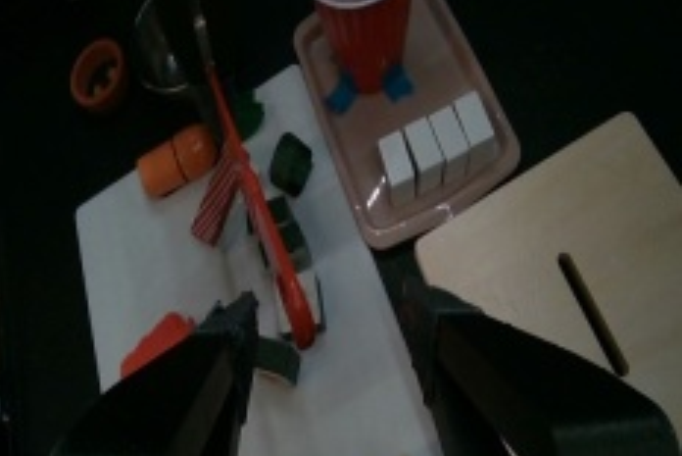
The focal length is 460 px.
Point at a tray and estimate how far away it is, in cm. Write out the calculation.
Position in the image: (439, 63)
Opposite edges: (327, 143), (480, 69)
Apparent size = √((480 − 327)² + (143 − 69)²) = 170 px
Actual size ≈ 14.6 cm
Depth = focal length × actual size / apparent size = 460 × 14.6 / 170 = 39.5 cm
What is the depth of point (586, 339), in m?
0.251
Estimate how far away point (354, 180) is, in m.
0.420
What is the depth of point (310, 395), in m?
0.378
